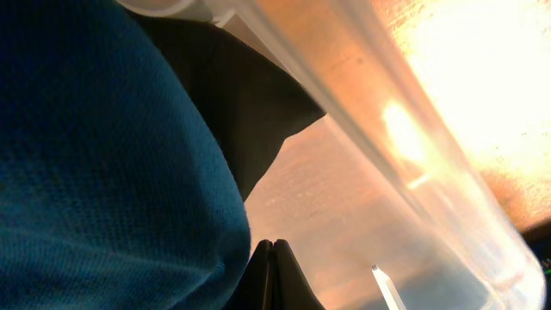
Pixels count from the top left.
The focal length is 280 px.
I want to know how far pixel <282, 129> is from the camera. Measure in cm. ~17.7 centimetres.
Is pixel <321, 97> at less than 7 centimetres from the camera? No.
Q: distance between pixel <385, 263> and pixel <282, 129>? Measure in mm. ~170 millimetres.
